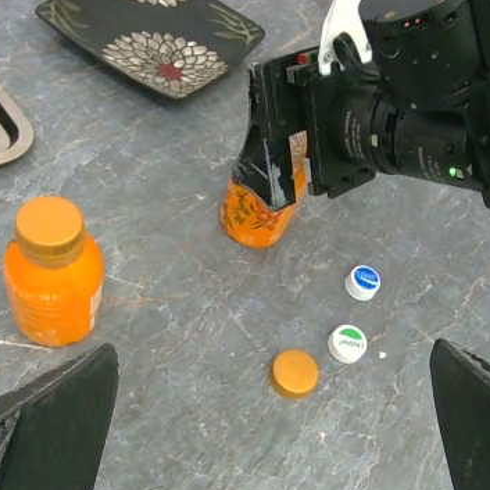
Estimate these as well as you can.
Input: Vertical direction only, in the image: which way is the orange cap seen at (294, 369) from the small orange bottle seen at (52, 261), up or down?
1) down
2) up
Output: 1
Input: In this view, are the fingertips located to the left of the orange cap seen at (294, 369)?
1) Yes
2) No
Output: 1
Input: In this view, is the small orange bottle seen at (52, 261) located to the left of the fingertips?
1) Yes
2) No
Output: 1
